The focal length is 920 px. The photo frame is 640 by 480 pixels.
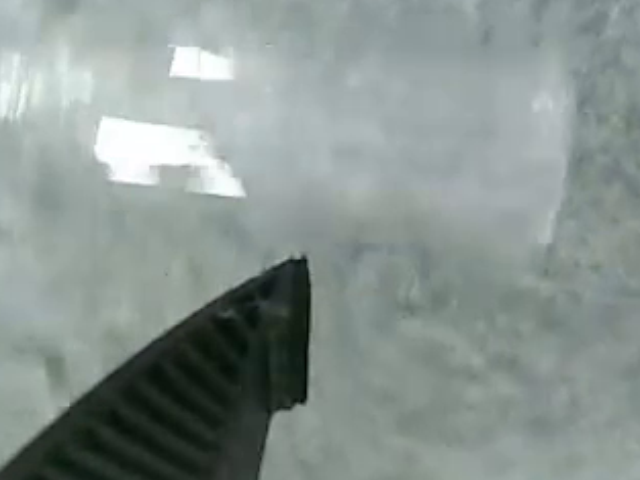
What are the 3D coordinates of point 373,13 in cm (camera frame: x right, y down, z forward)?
(1.1, -4.6, 18.5)

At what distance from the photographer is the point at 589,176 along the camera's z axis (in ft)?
0.651

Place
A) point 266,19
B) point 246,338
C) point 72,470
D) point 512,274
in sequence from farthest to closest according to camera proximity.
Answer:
1. point 512,274
2. point 266,19
3. point 246,338
4. point 72,470

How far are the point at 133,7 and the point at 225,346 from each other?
101mm

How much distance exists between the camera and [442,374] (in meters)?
0.226

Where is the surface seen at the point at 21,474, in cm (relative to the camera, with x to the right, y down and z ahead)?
(-2.8, 2.2, 9.1)

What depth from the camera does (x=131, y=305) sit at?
0.223 m

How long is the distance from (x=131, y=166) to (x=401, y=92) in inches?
2.43

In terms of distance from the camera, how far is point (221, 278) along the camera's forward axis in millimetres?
218

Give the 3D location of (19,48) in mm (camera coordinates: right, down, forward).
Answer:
(-62, -40, 194)

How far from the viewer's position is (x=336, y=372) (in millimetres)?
228

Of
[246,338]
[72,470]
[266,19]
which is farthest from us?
[266,19]

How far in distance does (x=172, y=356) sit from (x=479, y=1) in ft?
0.352

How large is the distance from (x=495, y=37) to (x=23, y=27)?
0.098 meters

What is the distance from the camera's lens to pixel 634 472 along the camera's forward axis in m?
0.236

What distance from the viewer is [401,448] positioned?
23.8 centimetres

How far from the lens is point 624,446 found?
0.762 ft

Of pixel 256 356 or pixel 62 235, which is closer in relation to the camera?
pixel 256 356

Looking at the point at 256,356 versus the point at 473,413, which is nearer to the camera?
the point at 256,356

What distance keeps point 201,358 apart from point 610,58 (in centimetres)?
11.8

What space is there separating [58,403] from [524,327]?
116 millimetres

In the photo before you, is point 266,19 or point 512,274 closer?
point 266,19

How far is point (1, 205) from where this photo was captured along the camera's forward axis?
212 mm
